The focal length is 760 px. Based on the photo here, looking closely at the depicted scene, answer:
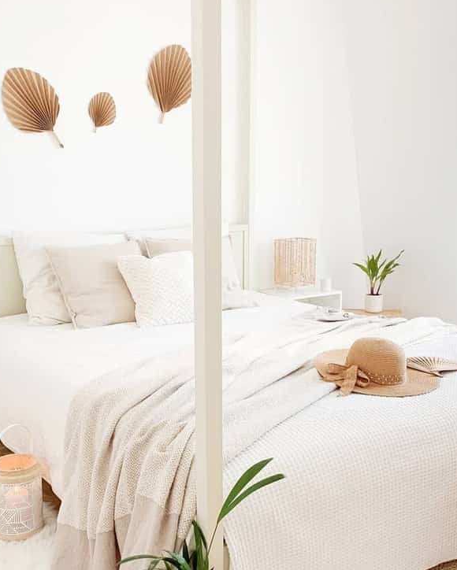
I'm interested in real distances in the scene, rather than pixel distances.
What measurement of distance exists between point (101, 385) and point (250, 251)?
2.24 metres

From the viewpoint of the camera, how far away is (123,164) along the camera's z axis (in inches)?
162

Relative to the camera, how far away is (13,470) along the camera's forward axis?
2.56 m

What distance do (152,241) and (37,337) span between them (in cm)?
90

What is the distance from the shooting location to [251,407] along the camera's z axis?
88.7 inches

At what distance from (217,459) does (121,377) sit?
0.78 metres

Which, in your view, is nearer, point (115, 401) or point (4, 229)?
point (115, 401)

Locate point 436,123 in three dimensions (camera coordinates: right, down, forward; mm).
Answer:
(1245, -967, 4604)

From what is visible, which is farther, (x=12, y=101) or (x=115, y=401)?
(x=12, y=101)

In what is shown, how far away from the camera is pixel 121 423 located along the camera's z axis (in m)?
2.24

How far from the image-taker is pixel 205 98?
5.59 feet

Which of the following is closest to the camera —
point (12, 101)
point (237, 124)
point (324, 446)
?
point (324, 446)

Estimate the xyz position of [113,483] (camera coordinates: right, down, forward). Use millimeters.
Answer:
(-329, 567, 2133)

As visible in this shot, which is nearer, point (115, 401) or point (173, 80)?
point (115, 401)

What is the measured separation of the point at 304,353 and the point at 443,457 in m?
0.73

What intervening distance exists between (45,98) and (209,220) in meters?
2.36

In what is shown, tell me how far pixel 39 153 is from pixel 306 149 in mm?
1757

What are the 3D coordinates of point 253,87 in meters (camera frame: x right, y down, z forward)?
(0.14, -1.15, 4.46)

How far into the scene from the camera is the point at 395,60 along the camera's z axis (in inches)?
187

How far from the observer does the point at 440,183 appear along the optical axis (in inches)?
183

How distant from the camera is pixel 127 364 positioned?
2725 millimetres

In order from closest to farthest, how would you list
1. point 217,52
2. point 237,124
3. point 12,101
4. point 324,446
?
point 217,52 → point 324,446 → point 12,101 → point 237,124

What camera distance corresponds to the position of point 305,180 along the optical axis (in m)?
4.83
